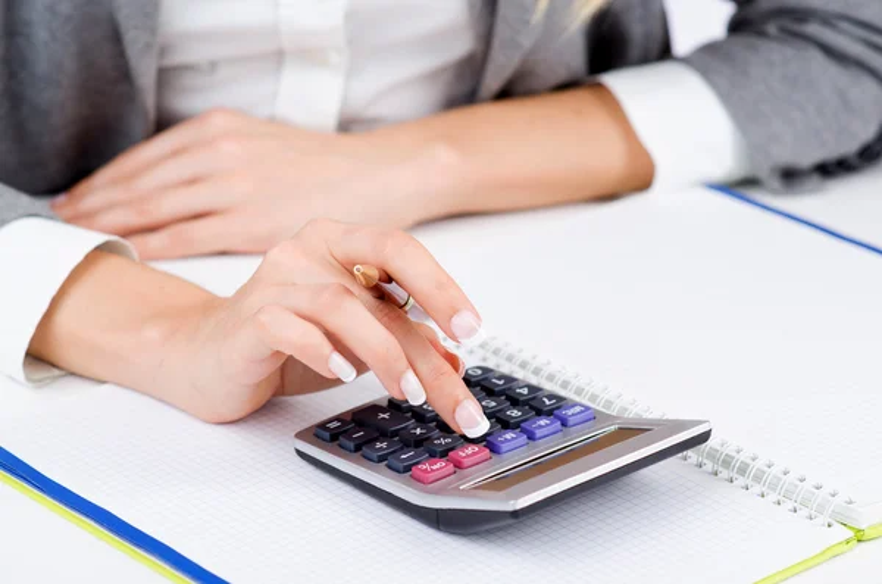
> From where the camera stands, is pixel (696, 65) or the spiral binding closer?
The spiral binding is the nearer one.
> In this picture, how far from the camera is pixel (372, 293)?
Close to 712 mm.
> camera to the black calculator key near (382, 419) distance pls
Estimated at 699 mm.
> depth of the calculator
It's roughly 667 mm from the lens.
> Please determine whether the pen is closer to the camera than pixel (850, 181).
yes
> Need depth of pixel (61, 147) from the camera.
About 974 mm.
